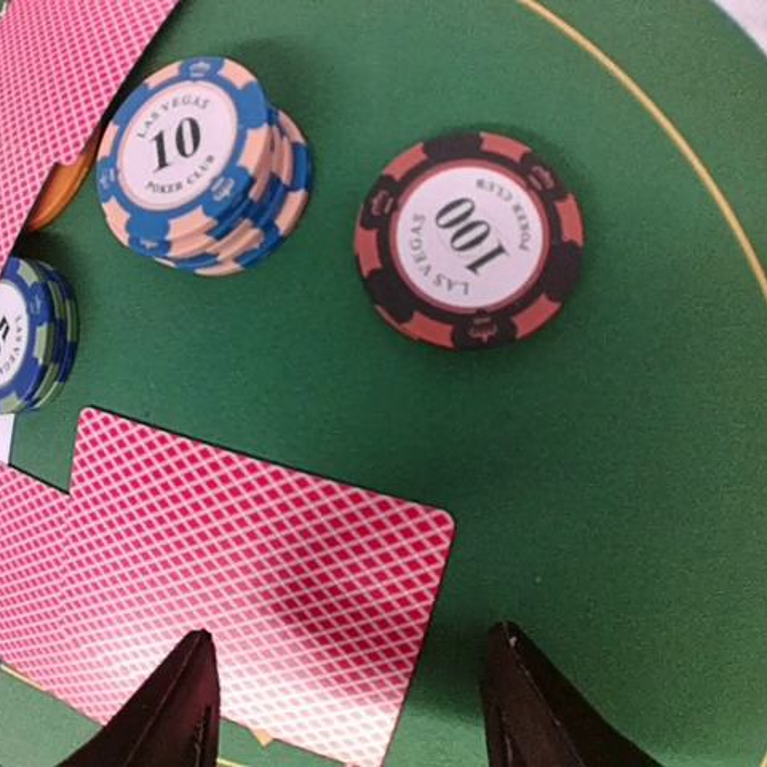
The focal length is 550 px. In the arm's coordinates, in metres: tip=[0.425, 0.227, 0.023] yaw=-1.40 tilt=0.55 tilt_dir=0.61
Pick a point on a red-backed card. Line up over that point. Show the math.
Red-backed card: pixel (312, 574)
Spot straight below the gripper: (363, 640)
Gap right in the picture ≈ -0.010 m
Gap up in the picture ≈ 0.014 m
Picture right, in the arm's axes = (cos(yaw), sin(yaw)) = (cos(-1.40), sin(-1.40)) = (0.170, -0.985)
Picture up, in the arm's axes = (-sin(yaw), cos(yaw)) = (0.985, 0.170)
Move = gap right × picture right + gap up × picture up = -0.010 × (0.170, -0.985) + 0.014 × (0.985, 0.170) = (0.012, 0.012) m
Goal = tip + move = (0.425, 0.227) + (0.012, 0.012) = (0.437, 0.239) m
Length of the move = √(0.012² + 0.012²) = 0.017 m
Already lined up (within 0.02 m)? 0.017 < 0.02, so yes
